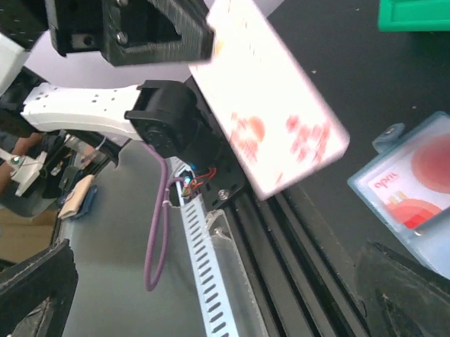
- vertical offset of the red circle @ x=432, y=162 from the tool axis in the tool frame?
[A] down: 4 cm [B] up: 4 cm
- A
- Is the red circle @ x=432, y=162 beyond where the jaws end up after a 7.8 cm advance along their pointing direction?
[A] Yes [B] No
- A
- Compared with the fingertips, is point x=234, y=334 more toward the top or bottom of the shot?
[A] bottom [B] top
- A
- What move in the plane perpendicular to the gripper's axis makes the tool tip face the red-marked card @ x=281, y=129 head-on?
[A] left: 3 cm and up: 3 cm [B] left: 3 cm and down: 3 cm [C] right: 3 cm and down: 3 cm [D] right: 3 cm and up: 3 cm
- D
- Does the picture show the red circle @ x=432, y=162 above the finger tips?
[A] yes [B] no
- A
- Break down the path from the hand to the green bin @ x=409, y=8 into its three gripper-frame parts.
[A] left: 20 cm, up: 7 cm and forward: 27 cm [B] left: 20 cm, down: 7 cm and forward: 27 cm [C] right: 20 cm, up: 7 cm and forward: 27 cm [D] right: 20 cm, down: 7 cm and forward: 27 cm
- C
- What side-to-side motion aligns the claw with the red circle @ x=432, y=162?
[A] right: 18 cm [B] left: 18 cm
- A
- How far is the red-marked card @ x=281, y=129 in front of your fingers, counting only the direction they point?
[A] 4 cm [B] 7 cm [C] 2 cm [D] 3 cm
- A
